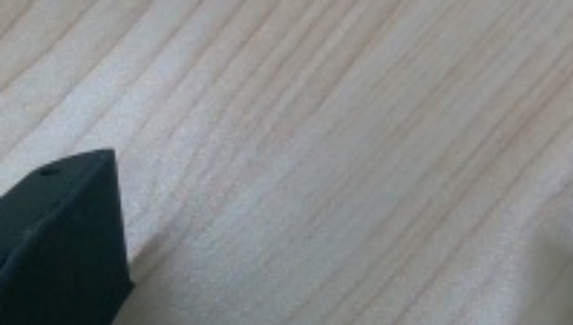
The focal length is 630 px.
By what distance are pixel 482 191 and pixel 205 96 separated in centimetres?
5.4

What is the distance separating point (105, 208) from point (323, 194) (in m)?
0.038

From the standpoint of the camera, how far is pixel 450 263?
102 mm

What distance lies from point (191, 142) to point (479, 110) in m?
0.054

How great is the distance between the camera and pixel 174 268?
0.105 metres

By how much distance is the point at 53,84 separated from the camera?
123 millimetres

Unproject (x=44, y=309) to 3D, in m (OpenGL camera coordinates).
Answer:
(-0.028, -0.017, -0.073)

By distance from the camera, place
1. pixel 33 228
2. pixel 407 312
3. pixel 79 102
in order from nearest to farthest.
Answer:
1. pixel 33 228
2. pixel 407 312
3. pixel 79 102

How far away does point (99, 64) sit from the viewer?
124mm

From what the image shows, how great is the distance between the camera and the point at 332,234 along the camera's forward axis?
4.17 inches

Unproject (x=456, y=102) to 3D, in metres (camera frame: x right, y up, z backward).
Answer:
(0.032, 0.011, -0.117)

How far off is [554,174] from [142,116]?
0.076m

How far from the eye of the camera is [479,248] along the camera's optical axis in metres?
0.104

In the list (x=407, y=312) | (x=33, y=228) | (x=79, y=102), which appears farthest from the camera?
(x=79, y=102)

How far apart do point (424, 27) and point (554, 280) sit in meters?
0.055

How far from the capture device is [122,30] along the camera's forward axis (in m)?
0.128

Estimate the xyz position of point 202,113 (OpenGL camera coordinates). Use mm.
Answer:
(-15, 9, -118)

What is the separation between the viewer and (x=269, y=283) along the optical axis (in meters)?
0.102

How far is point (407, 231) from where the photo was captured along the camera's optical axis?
106 mm

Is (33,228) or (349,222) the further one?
(349,222)

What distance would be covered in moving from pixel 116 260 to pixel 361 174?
4.4 cm

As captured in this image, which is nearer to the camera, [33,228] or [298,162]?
[33,228]
